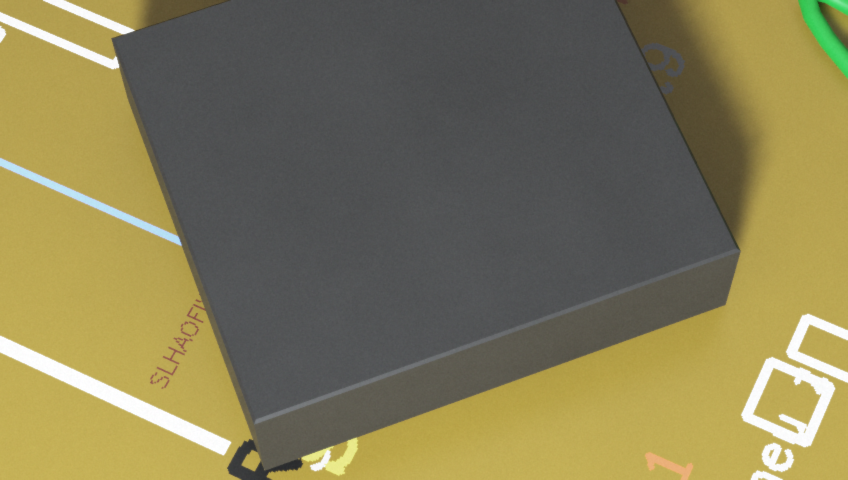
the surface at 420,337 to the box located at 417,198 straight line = 0.038m
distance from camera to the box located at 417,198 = 0.541m
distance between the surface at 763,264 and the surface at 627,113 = 0.057m
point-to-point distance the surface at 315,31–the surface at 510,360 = 0.101m
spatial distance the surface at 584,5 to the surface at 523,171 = 0.052m
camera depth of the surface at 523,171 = 0.544m
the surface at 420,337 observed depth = 0.525m
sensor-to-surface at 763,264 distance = 0.570m
